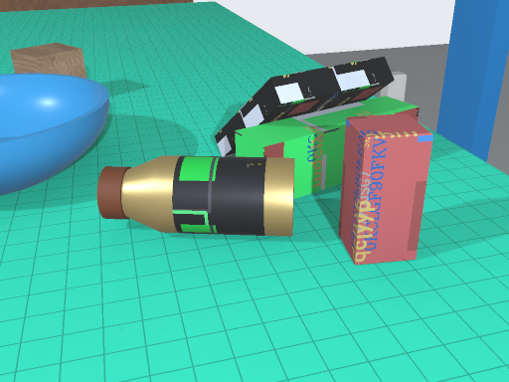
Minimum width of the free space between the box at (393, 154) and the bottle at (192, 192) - 1.0 in
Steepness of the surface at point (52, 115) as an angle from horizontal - 45 degrees
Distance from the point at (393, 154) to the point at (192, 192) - 4.1 in
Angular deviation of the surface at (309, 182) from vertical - 0 degrees
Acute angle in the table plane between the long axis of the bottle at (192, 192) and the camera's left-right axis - 5 degrees
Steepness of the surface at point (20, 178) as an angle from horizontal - 46 degrees
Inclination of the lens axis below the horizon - 26 degrees
